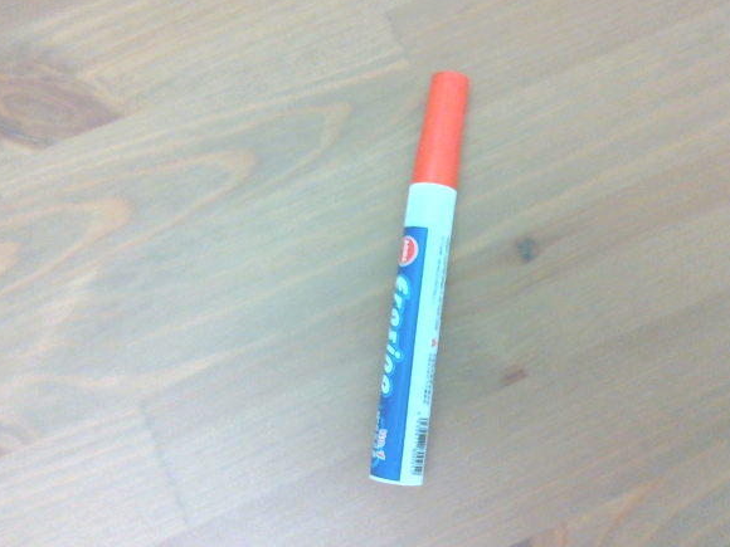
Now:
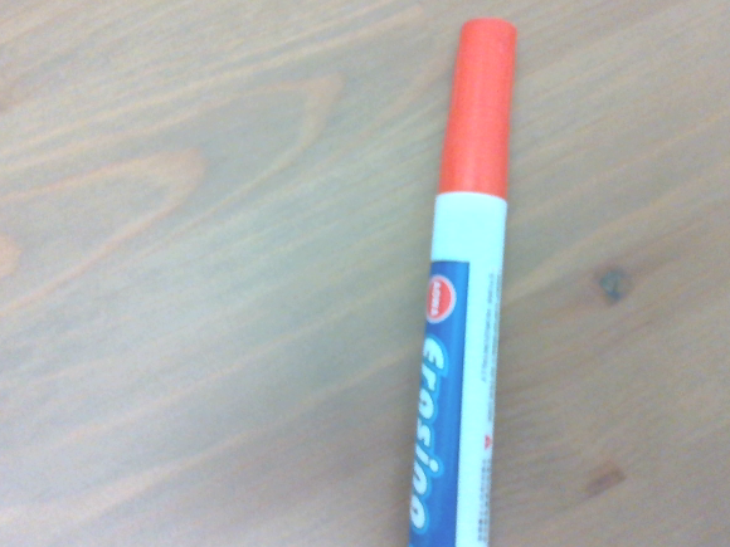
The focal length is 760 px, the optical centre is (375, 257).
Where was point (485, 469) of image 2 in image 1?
[431, 360]
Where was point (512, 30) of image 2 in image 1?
[465, 78]
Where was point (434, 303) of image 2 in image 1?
[404, 254]
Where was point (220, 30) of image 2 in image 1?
[270, 70]
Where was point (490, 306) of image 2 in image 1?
[440, 256]
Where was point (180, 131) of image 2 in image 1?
[241, 135]
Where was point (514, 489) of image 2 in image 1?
[452, 381]
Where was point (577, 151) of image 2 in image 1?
[507, 160]
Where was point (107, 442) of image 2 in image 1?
[184, 336]
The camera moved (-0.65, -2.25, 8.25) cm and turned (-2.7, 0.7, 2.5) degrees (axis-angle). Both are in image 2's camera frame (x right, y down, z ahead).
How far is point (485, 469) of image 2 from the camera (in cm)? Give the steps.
In image 1: (431, 360)
Lens distortion: small
With the camera's turn undone = (431, 360) rotated by (2.7, -0.7, -2.5) degrees = (425, 321)
Shift in y = 321 - 469 = -148 px
Pixels from centre = 321 - 257 = 64 px
Depth = (focal length * move down - pixels from centre * move ahead) / shift = (760 * (-2.25) - 64 * 8.25) / (-148) = (-1710 - 528) / (-148) = -2238 / (-148) = 15.1 cm
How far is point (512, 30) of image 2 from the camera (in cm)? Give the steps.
In image 1: (465, 78)
Lens distortion: small
With the camera's turn undone = (465, 78) rotated by (2.7, -0.7, -2.5) degrees = (448, 36)
Shift in x = 448 - 512 = -64 px
Pixels from centre = 448 - 375 = 73 px
Depth = (focal length * move right - pixels from centre * move ahead) / shift = (760 * (-0.65) - 73 * 8.25) / (-64) = (-494 - 602.25) / (-64) = -1096.25 / (-64) = 17.1 cm
